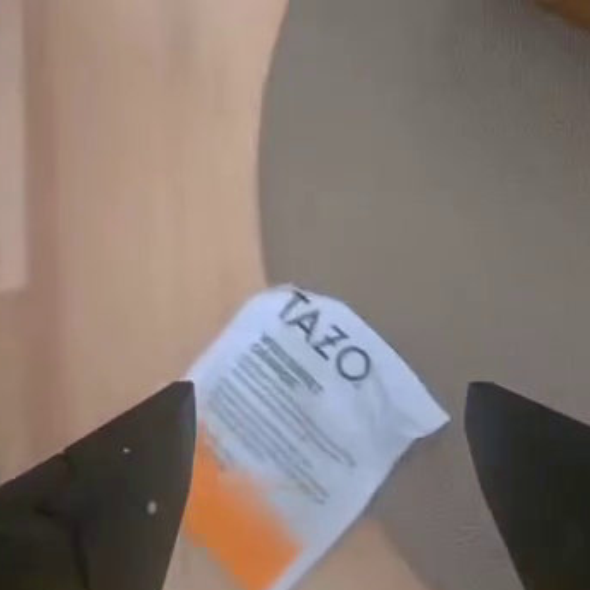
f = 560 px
**Question:** What's the distance from the claw tips to the orange-and-white tea packet?
**Answer:** The orange-and-white tea packet is 5.8 centimeters away.

